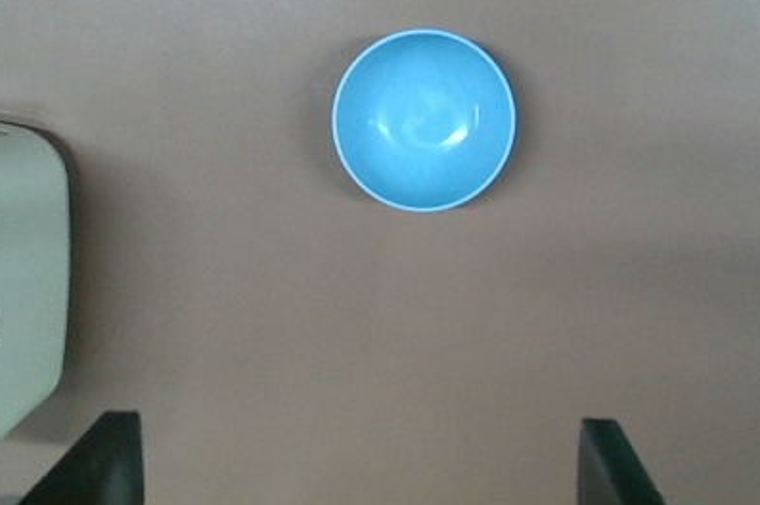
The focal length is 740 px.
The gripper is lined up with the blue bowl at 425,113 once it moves 2.4 centimeters to the right and 7.6 centimeters up.
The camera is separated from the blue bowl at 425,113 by 58.8 centimeters.
